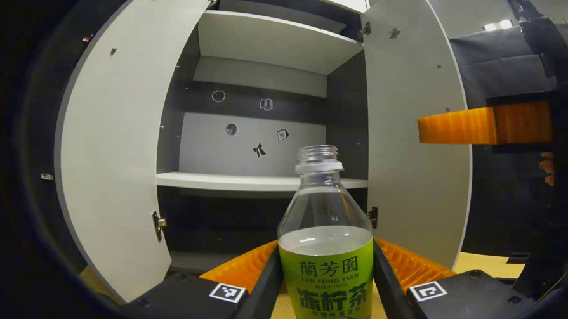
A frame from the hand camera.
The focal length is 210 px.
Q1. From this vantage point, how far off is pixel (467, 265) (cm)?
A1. Roughly 35.0 centimeters from the viewpoint.

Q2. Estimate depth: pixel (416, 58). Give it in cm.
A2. That's 29.6 centimeters.

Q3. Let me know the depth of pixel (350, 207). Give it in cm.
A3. 12.0 centimeters, roughly.

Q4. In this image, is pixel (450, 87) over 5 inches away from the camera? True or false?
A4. true

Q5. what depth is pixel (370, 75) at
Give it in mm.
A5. Looks like 452 millimeters.

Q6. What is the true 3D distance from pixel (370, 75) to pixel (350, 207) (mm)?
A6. Estimated: 471 millimeters.

